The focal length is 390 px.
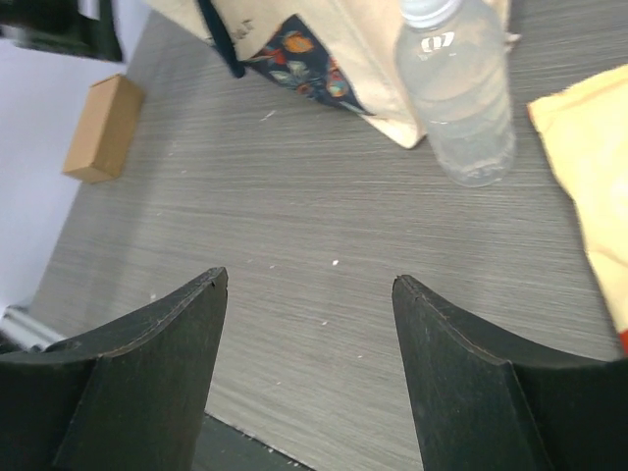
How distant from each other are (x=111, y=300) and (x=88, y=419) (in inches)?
22.51

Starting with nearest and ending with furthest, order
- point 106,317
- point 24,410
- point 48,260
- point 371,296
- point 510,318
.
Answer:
point 24,410 < point 510,318 < point 371,296 < point 106,317 < point 48,260

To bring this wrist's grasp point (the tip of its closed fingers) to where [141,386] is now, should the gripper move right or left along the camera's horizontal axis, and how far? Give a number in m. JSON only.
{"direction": "left", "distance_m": 0.034}

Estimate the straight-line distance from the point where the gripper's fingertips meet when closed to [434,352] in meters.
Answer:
0.06

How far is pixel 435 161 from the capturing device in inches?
14.82

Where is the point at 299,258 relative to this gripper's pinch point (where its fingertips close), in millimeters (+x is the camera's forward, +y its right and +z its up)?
(272, -15, -8)

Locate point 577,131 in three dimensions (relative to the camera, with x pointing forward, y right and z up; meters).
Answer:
(0.289, 0.199, 0.078)

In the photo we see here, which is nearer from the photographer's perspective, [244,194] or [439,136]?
[439,136]

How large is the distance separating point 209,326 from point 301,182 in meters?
0.34

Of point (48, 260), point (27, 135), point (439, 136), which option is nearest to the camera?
point (439, 136)

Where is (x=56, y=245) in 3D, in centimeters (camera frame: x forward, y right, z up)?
(69.4, -47.3, -1.9)

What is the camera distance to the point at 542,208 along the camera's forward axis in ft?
1.04

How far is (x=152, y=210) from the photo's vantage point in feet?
1.90

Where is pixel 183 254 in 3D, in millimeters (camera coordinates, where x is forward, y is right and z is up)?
(517, -179, -26)

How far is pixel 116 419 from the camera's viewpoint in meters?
0.07

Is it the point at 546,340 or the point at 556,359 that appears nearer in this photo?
the point at 556,359

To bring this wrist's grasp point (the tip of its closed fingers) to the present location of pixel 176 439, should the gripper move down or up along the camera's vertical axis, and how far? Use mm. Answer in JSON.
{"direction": "down", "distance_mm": 36}

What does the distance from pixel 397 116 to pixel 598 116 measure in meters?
0.16

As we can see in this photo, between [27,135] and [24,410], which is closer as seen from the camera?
[24,410]

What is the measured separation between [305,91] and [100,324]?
1.453 ft

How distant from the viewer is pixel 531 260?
0.31 meters

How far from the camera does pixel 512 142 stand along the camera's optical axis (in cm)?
30.8

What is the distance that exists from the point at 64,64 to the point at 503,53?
800mm

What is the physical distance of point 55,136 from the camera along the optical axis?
0.72 meters

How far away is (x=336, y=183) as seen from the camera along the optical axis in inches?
16.85

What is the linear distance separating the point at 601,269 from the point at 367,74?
0.24 meters

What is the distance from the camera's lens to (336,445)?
34.2cm
